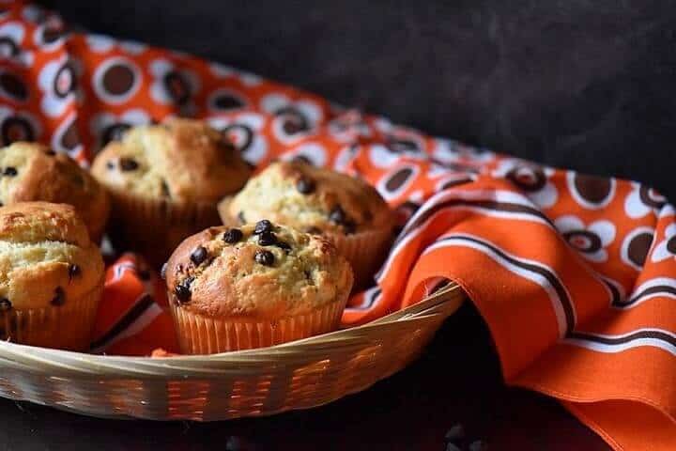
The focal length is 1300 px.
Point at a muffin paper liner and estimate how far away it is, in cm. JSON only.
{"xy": [252, 329], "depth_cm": 50.0}
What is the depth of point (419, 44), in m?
0.714
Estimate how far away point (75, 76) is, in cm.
69.7
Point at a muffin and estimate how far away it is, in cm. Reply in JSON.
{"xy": [253, 287], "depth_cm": 49.8}
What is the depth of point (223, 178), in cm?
62.1
